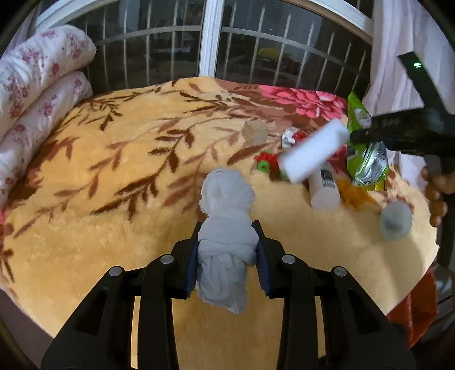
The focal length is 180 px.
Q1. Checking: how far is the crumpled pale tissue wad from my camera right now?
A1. 4.0 inches

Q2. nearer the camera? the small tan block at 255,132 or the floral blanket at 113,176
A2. the floral blanket

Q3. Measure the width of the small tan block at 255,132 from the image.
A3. 2.1 inches

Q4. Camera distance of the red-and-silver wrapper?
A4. 12.7 inches

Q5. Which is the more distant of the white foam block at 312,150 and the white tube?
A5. the white tube

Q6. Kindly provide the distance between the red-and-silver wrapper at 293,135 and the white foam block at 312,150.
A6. 5.9 inches

